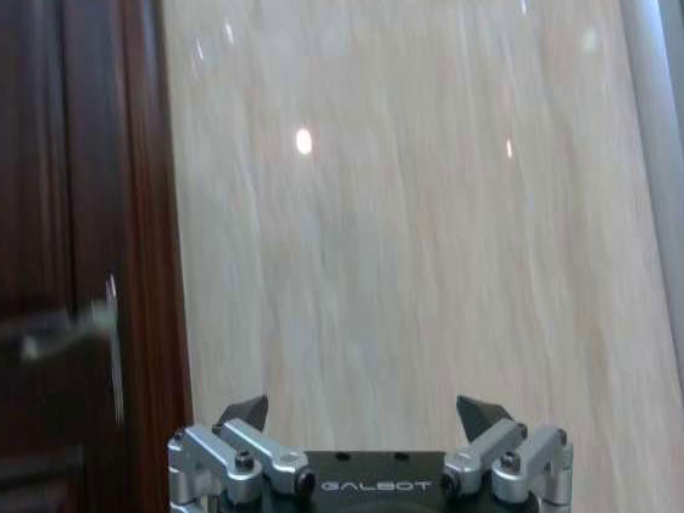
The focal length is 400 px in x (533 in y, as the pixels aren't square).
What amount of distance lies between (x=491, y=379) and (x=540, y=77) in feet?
0.90

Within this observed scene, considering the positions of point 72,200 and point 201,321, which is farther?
point 72,200

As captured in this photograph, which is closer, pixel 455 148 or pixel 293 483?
pixel 293 483

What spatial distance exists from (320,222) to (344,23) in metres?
0.19

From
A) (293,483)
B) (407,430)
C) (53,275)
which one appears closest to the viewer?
(293,483)

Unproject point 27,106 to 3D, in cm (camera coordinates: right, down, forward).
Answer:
(-44.9, -16.0, 57.2)

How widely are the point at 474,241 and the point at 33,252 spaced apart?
584 mm

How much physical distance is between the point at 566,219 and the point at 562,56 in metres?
0.15

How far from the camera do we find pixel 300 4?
498 millimetres

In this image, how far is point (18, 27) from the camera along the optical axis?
586 mm

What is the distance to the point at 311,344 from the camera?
45.5cm

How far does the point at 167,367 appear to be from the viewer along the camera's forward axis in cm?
43.6

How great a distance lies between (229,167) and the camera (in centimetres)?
48.0

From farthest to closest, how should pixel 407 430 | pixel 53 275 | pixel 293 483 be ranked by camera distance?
pixel 53 275 > pixel 407 430 > pixel 293 483

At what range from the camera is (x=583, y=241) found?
0.46m

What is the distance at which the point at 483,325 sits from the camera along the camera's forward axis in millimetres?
451

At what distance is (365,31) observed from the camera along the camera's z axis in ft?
1.61

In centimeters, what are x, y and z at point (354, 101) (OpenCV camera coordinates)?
(1.4, -13.9, 48.3)

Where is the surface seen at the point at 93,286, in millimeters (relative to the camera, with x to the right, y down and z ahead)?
(-337, 31, 537)

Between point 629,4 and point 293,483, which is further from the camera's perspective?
point 629,4

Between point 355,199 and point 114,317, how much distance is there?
339mm

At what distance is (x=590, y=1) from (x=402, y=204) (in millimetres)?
294

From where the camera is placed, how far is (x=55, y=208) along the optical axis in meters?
0.55
